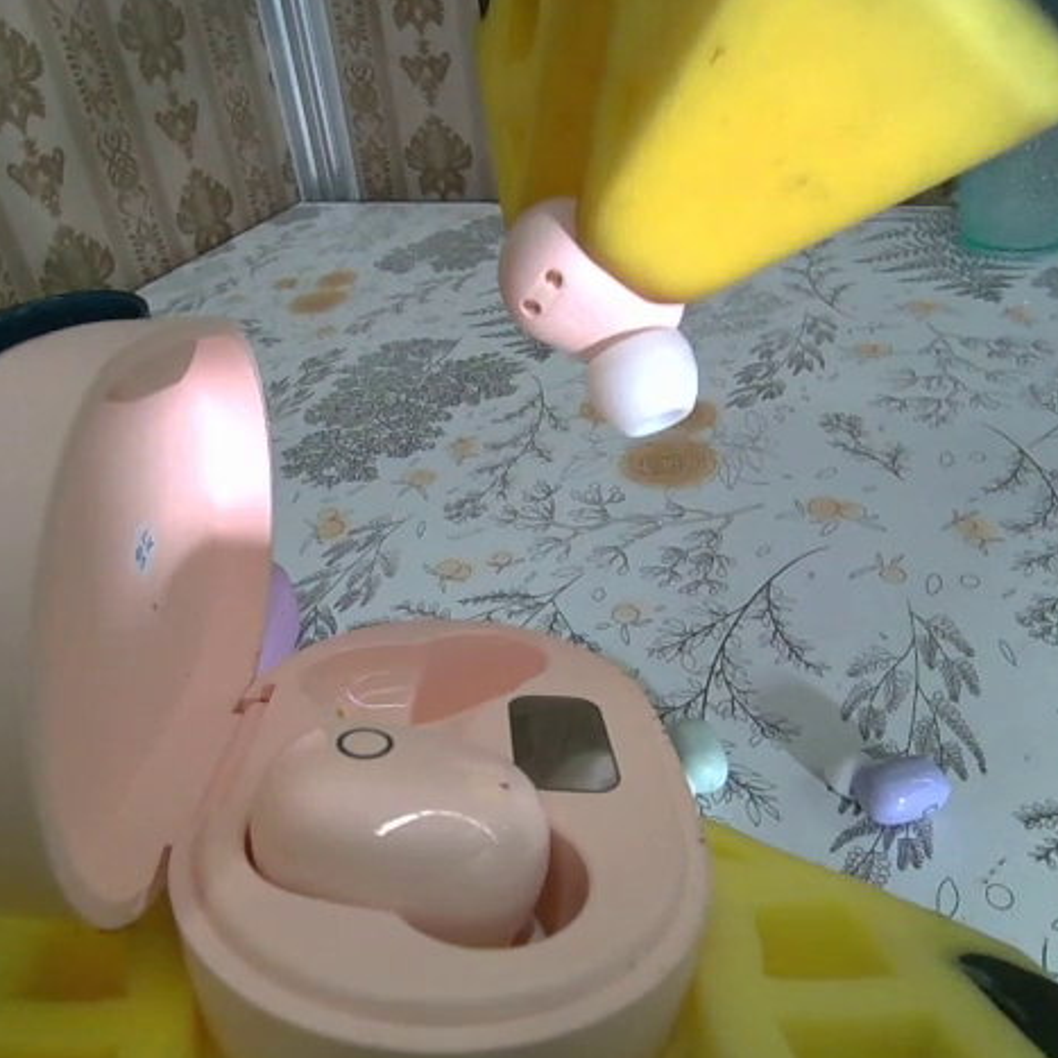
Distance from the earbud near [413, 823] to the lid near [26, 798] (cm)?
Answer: 2.4 cm
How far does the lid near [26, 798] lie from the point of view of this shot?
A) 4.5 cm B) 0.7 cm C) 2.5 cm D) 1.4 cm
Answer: A
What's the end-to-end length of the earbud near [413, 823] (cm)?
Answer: 2.0 cm
